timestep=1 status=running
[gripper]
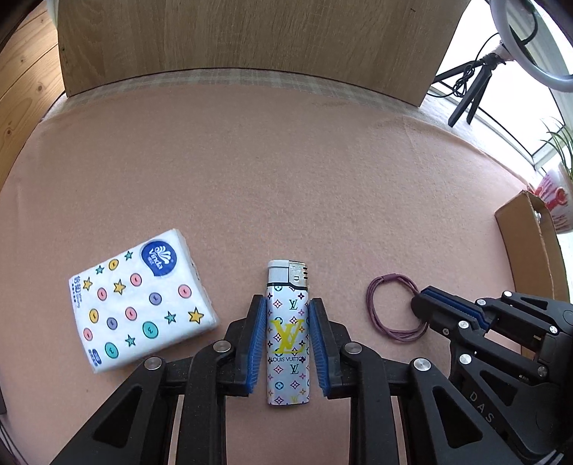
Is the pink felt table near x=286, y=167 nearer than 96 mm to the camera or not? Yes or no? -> No
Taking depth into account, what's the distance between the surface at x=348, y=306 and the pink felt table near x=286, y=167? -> 109 mm
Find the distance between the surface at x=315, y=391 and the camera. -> 109 mm
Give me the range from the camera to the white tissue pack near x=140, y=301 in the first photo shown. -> 87 mm
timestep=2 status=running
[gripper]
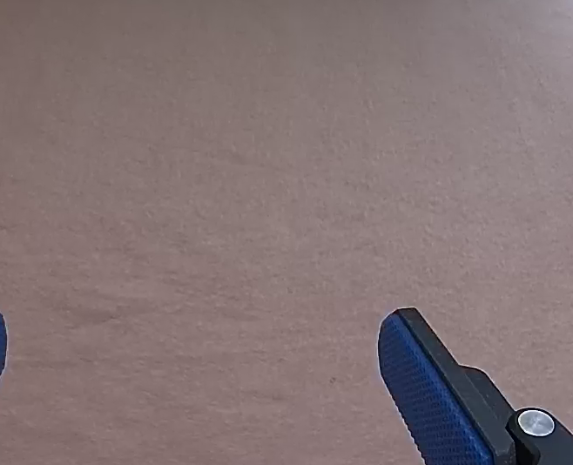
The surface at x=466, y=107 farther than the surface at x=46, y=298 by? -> 101 mm
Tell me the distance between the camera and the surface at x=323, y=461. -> 211 mm
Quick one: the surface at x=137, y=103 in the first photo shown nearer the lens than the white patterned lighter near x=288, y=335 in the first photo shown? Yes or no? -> No
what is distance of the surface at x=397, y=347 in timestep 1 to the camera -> 128 mm
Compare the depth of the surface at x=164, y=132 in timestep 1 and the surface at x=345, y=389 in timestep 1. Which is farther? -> The surface at x=164, y=132 in timestep 1
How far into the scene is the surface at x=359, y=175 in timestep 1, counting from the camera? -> 183 mm
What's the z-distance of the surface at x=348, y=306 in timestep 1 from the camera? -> 135 mm
